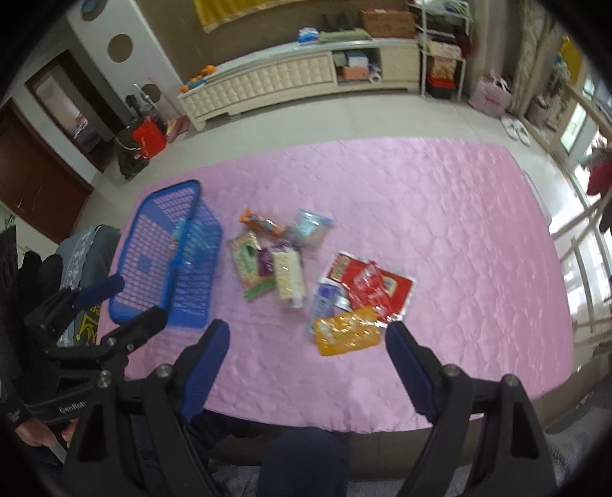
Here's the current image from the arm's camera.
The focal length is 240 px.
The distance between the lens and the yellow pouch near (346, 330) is 31.5 centimetres.
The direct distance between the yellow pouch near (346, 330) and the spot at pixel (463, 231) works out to 27.3 centimetres.
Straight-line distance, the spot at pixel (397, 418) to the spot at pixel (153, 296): 49.8 centimetres.
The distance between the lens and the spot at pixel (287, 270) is 36.3 centimetres.
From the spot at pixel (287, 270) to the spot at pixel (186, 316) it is 18.1 centimetres.
